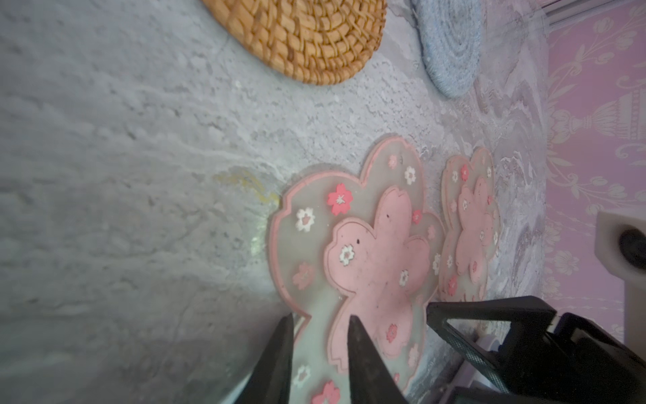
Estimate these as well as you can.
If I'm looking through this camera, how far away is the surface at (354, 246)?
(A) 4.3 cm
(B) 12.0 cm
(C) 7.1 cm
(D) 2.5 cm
B
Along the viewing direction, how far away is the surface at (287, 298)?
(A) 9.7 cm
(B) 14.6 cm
A
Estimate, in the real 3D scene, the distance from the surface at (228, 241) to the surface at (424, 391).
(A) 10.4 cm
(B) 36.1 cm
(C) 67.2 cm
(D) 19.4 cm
D
